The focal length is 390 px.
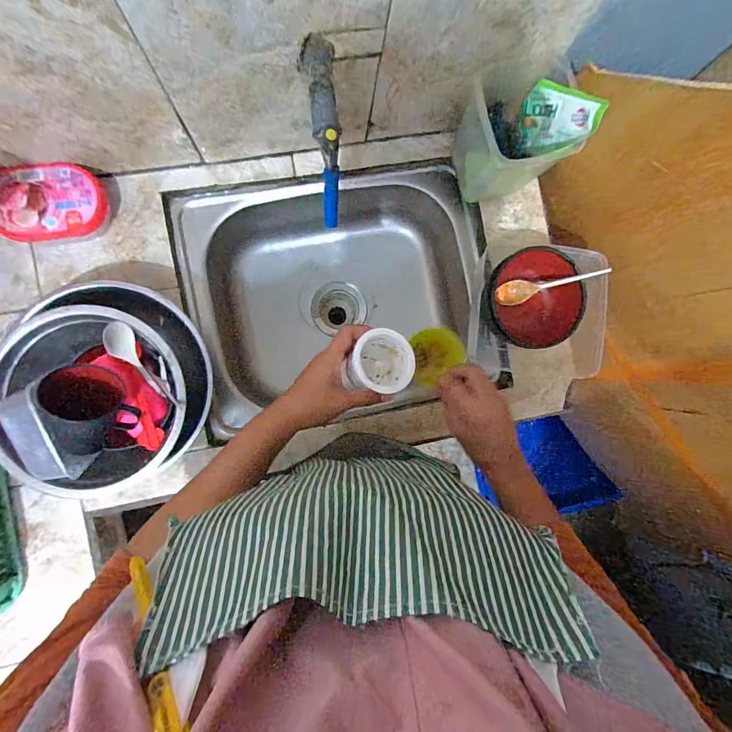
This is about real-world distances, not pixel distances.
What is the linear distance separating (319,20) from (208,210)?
31.8 centimetres

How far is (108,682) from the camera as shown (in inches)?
6.46

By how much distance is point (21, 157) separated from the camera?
1.680 ft

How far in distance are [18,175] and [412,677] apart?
0.722 meters

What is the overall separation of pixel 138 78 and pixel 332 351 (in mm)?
361

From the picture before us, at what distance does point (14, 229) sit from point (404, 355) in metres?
0.564

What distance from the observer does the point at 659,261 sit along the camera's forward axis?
60.0 cm

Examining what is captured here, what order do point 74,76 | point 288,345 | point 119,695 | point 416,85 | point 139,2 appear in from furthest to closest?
point 288,345
point 416,85
point 74,76
point 139,2
point 119,695

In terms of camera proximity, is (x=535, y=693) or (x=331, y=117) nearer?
(x=535, y=693)

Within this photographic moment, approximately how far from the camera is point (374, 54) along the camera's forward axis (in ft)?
1.522

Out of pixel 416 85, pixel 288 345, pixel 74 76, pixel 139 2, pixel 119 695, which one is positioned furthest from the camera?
pixel 288 345

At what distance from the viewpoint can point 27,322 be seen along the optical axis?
0.476 meters

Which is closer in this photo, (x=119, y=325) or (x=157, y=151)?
(x=119, y=325)

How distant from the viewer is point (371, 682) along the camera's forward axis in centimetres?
17.4

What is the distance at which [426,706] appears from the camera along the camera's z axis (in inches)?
6.34

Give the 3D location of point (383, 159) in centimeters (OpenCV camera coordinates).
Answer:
(2.8, -34.1, 65.3)

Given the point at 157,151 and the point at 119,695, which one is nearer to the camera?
the point at 119,695

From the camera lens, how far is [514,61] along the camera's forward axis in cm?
51.3

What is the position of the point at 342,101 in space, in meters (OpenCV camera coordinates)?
(-0.032, -0.350, 0.524)

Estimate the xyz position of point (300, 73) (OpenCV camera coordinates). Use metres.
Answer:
(-0.077, -0.343, 0.465)

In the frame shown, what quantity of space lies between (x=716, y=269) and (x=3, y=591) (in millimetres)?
1065

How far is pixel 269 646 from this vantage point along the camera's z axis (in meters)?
0.168

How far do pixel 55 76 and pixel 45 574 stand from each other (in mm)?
660
